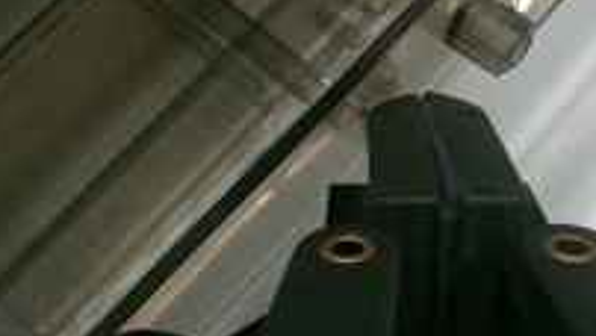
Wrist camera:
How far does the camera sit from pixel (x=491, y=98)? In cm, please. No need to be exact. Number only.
15

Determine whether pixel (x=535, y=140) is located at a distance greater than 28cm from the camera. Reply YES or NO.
NO

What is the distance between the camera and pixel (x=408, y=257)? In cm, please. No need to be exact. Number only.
8

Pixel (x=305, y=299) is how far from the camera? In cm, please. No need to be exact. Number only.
7

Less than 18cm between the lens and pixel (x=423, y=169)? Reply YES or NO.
YES

